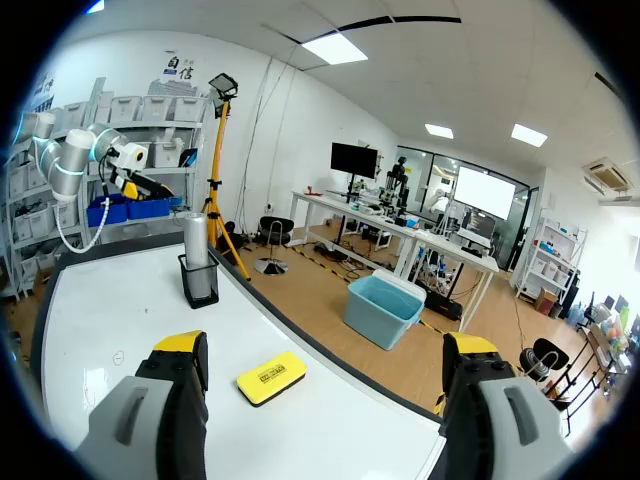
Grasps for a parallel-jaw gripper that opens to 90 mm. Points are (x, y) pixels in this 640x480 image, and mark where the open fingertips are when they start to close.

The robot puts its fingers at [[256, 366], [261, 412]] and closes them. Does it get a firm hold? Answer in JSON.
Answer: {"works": true}

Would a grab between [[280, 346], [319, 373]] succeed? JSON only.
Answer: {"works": false, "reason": "slips"}

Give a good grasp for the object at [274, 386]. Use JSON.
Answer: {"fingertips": [[259, 363], [290, 401]]}

